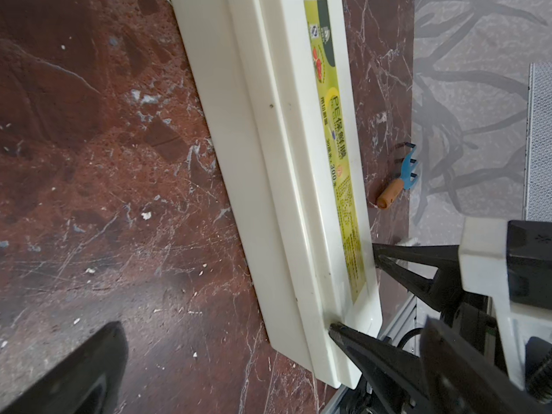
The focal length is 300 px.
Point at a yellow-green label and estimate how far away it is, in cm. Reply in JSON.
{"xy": [315, 5], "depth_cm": 17.6}
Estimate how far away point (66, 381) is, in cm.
7.1
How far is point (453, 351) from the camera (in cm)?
7.8
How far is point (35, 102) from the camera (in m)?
0.148
